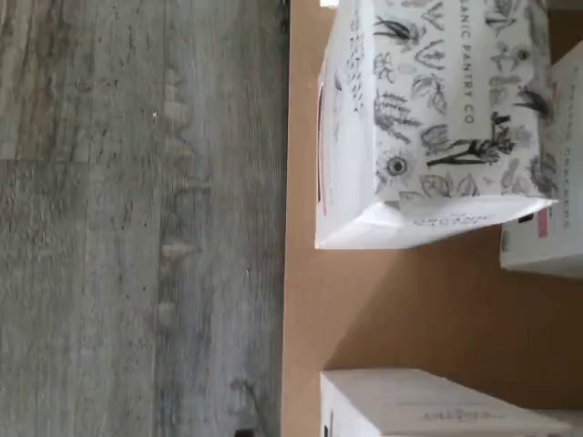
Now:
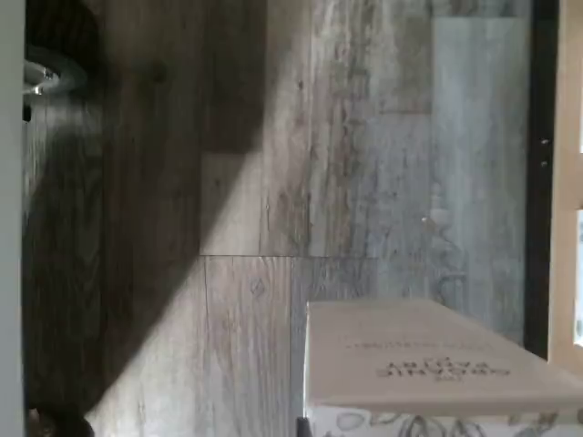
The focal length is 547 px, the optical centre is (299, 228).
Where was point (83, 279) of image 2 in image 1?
out of view
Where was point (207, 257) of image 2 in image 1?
out of view
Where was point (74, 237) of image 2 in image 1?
out of view
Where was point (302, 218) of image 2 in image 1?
out of view
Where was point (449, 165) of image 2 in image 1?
[188, 49]
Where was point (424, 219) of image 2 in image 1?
[155, 115]
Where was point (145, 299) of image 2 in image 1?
out of view
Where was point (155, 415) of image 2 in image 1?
out of view
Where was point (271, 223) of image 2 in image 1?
out of view
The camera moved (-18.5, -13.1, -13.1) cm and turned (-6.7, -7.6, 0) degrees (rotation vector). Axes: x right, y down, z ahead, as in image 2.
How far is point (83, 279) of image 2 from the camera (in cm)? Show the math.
In image 1: out of view, so can't triangulate
Depth by eye ≈ 57.2 cm
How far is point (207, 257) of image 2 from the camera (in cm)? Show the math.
In image 1: out of view, so can't triangulate
Depth by eye ≈ 56.8 cm
